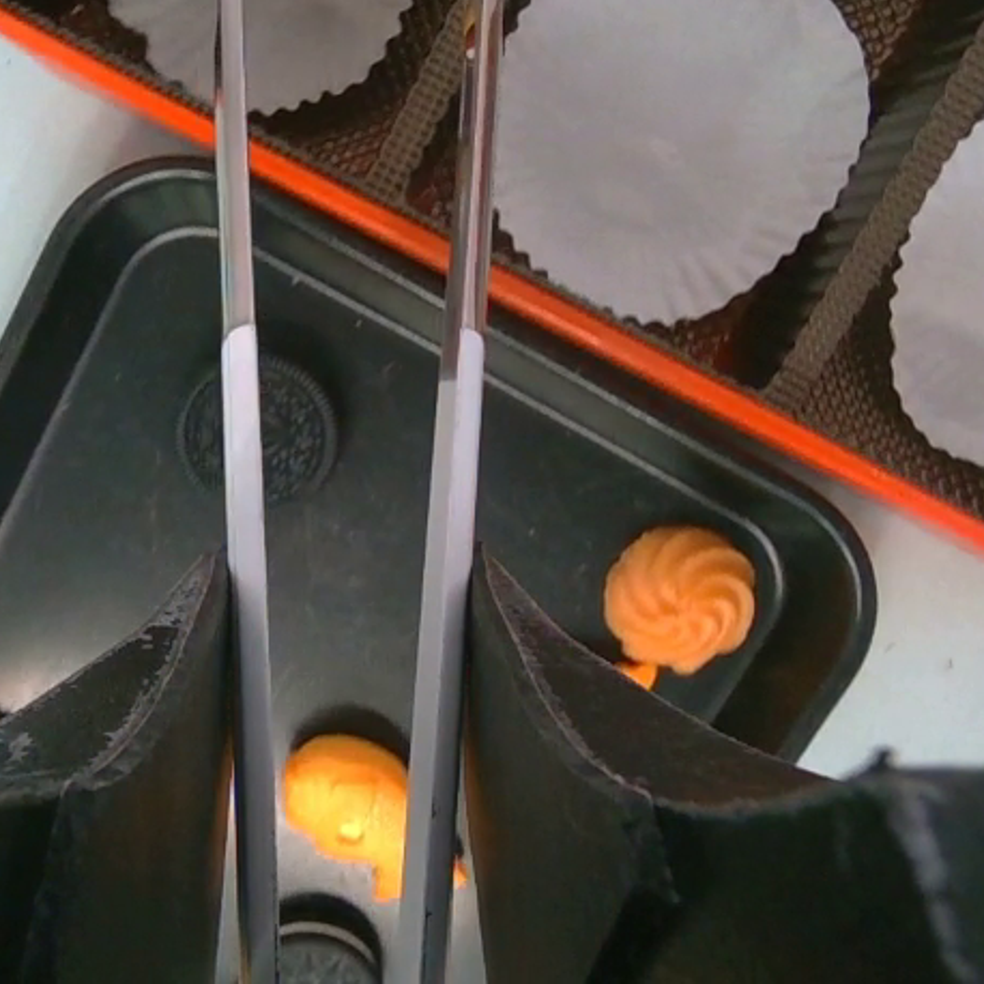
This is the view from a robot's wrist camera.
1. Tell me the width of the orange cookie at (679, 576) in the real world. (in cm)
about 4.0 centimetres
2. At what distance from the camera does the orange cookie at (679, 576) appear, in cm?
about 25.5 centimetres
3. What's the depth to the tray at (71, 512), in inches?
about 10.7 inches
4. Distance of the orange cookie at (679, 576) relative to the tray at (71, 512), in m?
about 0.174 metres
